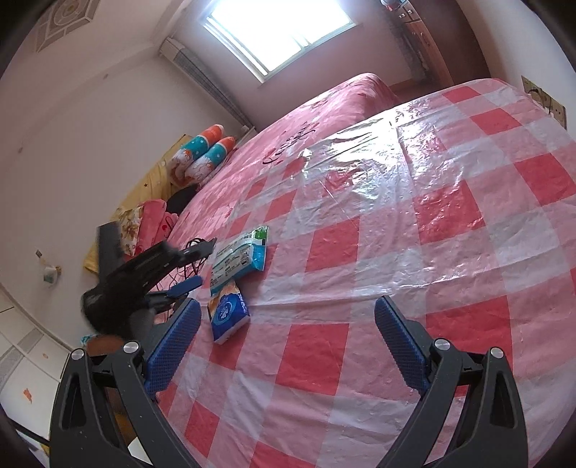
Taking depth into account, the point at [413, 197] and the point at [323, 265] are 4.3 inches apart.
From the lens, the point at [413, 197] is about 7.2 inches away.
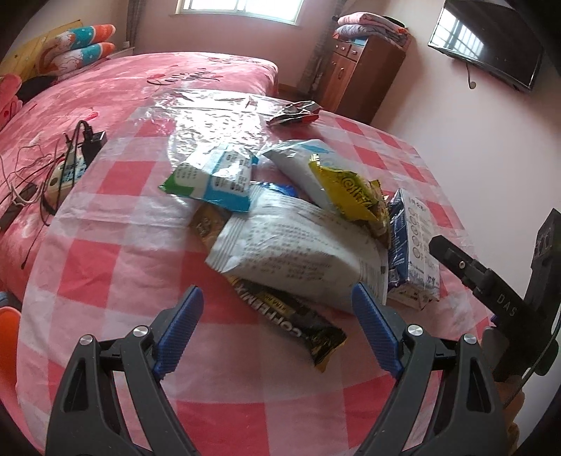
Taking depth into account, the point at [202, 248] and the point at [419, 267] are 7.3 inches apart.
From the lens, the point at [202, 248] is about 6.4 inches away.
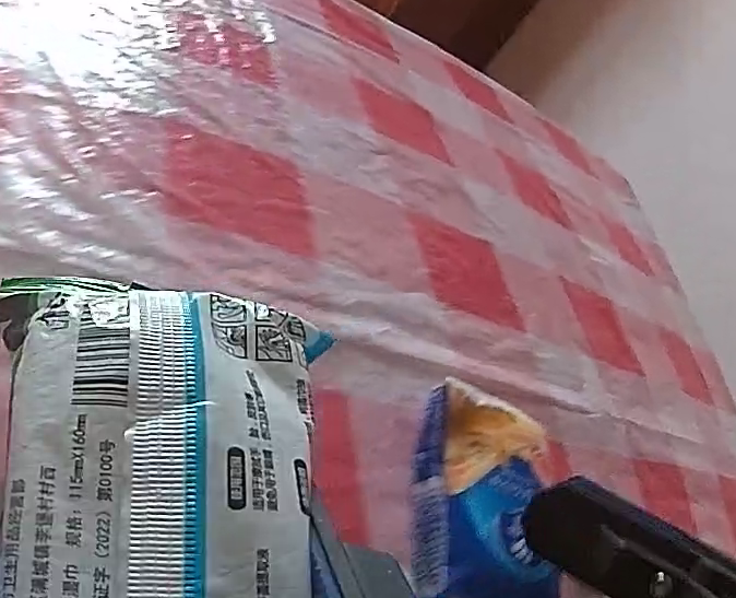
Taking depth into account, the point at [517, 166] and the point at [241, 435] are 14.8 inches apart.
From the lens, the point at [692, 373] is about 17.0 inches away.
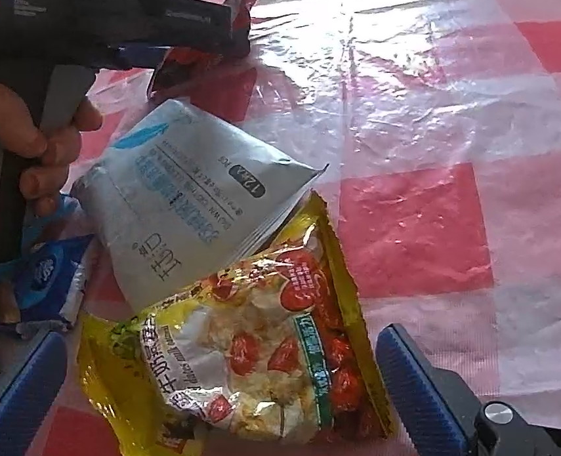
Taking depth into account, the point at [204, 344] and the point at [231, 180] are 3.0 inches apart.
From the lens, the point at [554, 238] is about 4.7 inches away.
